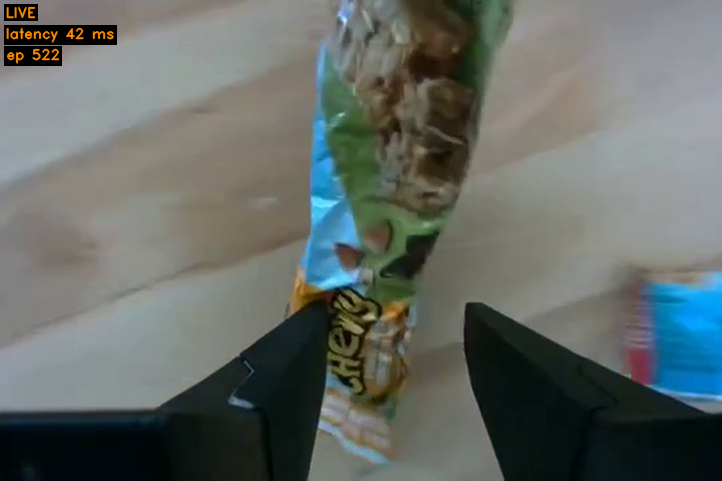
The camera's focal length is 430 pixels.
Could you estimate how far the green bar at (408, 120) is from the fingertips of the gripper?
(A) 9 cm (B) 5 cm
(B) 5 cm
